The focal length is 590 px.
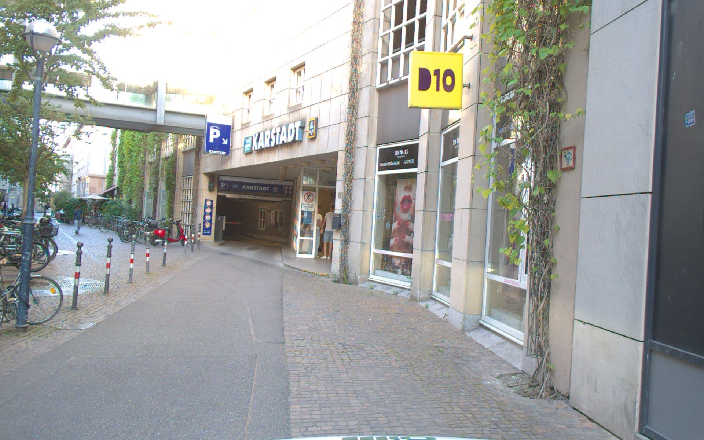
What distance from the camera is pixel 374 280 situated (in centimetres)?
1425

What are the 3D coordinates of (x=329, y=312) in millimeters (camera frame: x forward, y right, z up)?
(9884, -480, -1528)

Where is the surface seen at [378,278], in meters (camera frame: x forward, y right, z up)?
(14.21, 0.49, -1.43)

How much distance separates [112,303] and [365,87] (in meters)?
7.63

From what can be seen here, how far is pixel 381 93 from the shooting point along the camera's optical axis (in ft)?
47.3

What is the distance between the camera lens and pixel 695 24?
401 cm

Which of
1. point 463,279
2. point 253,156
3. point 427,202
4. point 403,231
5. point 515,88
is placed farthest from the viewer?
point 253,156

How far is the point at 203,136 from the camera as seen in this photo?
27.0 metres

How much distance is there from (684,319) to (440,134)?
26.8ft

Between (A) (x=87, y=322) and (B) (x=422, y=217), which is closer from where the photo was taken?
(A) (x=87, y=322)

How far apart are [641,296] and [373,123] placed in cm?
1067

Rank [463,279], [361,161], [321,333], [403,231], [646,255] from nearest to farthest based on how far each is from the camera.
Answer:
[646,255], [321,333], [463,279], [403,231], [361,161]

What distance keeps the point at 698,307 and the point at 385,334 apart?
15.8ft

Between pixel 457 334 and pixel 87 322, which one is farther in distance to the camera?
pixel 87 322

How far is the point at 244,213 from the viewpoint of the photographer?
38075 mm

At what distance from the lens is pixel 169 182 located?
32823 mm

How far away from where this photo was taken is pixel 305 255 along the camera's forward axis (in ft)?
69.3

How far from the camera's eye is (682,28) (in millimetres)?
4069

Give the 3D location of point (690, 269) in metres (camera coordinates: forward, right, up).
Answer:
(3.87, 2.17, -0.33)

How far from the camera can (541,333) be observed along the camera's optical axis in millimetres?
5919

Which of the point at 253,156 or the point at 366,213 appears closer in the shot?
the point at 366,213

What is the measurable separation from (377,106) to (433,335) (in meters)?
7.63

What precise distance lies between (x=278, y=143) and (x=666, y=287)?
630 inches
